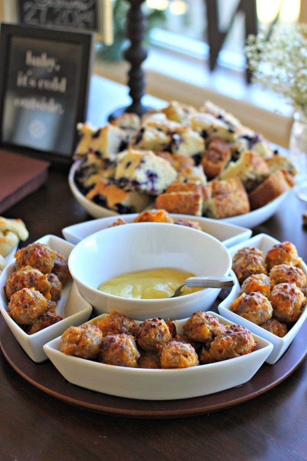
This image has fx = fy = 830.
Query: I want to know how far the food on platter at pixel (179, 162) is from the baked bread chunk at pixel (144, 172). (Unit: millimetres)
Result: It's about 67 mm.
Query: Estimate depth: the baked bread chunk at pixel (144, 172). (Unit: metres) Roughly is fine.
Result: That's 1.04 m.
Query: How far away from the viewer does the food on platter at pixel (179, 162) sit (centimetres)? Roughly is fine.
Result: Looks like 109 cm.
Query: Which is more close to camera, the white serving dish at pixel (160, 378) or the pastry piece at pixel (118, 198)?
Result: The nearer one is the white serving dish.
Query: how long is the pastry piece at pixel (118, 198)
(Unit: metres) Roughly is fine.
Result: Roughly 0.08 m at its longest.
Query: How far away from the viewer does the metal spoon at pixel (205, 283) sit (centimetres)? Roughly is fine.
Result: I'd say 82 cm.
